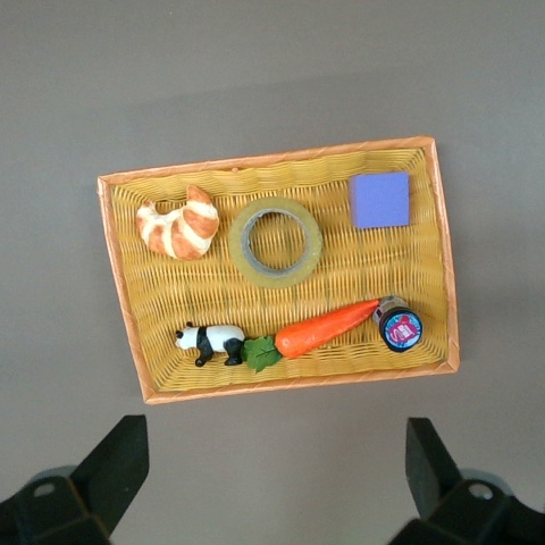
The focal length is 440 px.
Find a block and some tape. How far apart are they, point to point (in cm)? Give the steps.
Block: at (377, 195), depth ~ 50.3 cm
Tape: at (259, 273), depth ~ 53.3 cm
Offset in the image plane ~ 16.4 cm
Depth offset = 53.3 - 50.3 = 3.0 cm
Distance = sqrt(offset in the image plane**2 + depth offset**2) = sqrt(16.4**2 + 3.0**2) = 16.7 cm
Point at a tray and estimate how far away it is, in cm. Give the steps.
Pixel: (405, 261)
Edges: (118, 292), (450, 251)
Size in the image = sqrt((450 - 118)**2 + (292 - 251)**2) = 335 px
True size ~ 39.6 cm
Distance = focal length * true size / size in the image = 440 * 39.6 / 335 = 52.0 cm
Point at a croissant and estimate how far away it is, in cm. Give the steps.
Pixel: (181, 233)
Edges: (143, 240), (216, 213)
Size in the image = sqrt((216 - 143)**2 + (240 - 213)**2) = 78 px
True size ~ 9.6 cm
Distance = focal length * true size / size in the image = 440 * 9.6 / 78 = 54.2 cm
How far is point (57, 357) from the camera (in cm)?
60.6
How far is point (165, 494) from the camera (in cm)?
63.5
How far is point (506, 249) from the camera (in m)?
0.579
